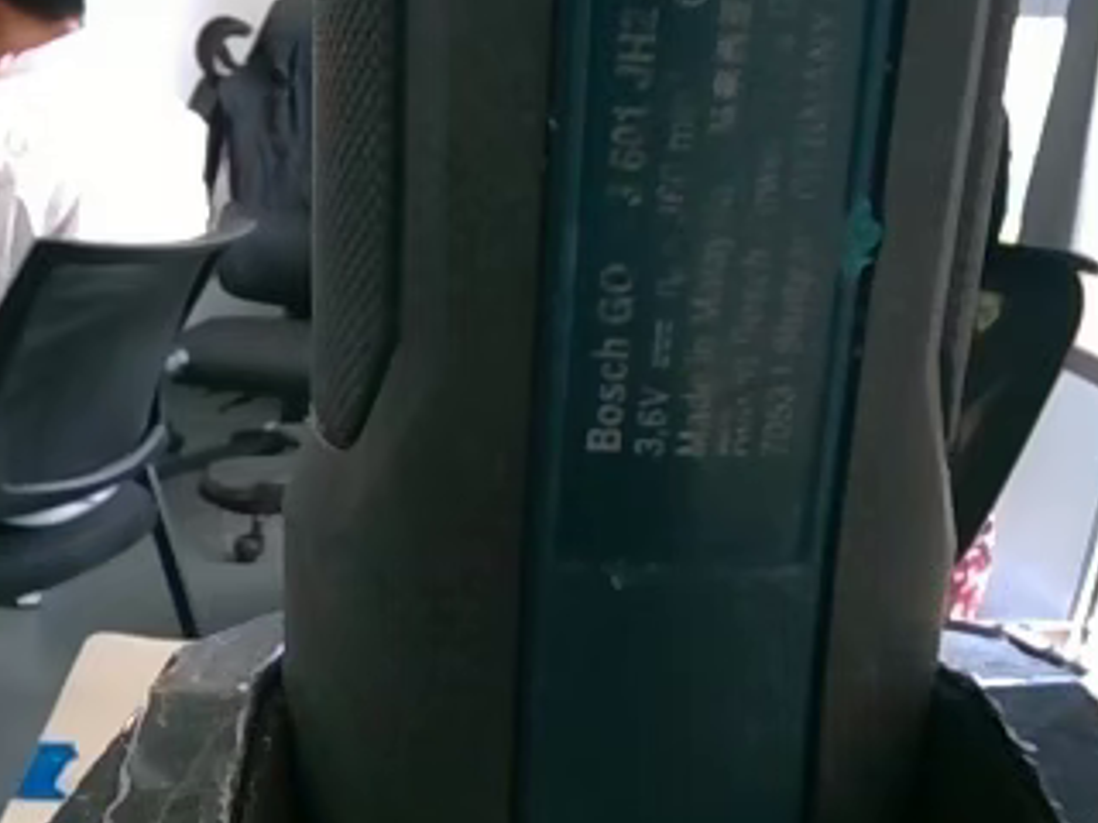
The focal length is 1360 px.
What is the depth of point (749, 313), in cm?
6.1
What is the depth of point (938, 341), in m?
0.065
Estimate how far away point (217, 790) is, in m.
0.068
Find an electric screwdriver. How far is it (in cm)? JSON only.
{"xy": [663, 42], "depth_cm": 5.8}
